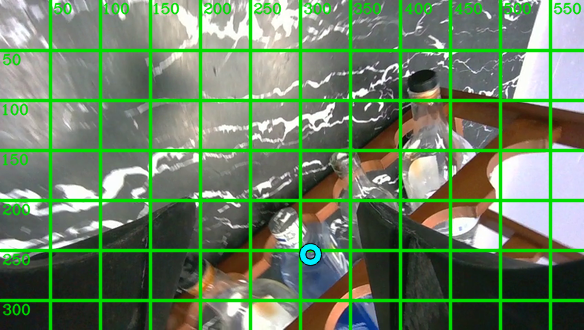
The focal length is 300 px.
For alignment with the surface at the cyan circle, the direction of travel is right.
